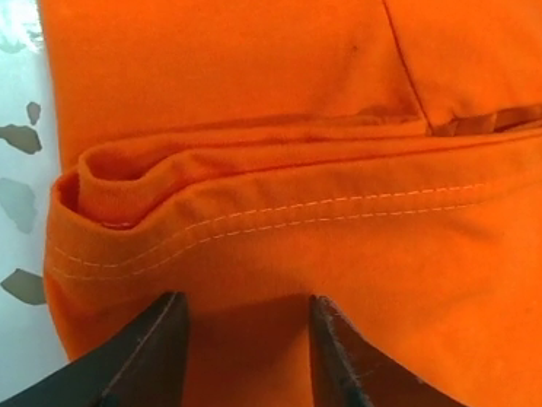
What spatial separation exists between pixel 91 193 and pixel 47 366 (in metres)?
0.053

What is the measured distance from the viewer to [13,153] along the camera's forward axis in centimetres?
13.4

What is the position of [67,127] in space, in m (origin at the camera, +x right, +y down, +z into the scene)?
(-0.046, -0.017, 0.128)

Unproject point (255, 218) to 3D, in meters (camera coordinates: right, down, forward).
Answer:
(-0.004, 0.004, 0.140)

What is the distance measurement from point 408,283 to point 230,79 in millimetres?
76

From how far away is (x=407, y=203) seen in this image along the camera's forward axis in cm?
15.4

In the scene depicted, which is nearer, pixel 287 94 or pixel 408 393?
pixel 408 393

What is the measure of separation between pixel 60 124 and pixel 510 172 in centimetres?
12.3

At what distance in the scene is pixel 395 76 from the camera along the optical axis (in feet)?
0.501

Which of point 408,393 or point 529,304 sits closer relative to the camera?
point 408,393

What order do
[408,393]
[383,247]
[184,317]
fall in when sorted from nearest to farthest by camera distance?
[408,393]
[184,317]
[383,247]

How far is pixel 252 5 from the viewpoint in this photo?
137 mm

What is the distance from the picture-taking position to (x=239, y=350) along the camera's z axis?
0.148m

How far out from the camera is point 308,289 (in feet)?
0.496

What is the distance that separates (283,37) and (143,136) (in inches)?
1.67

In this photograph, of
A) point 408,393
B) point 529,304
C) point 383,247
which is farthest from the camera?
point 529,304

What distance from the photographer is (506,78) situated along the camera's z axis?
0.537ft

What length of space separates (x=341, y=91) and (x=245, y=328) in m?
0.067

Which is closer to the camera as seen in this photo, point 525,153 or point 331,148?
point 331,148

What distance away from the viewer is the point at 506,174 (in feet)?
0.537

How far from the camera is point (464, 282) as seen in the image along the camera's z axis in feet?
0.551

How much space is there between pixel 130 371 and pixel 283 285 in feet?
0.204

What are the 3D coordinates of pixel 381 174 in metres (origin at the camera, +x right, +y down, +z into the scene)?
(0.029, -0.008, 0.148)
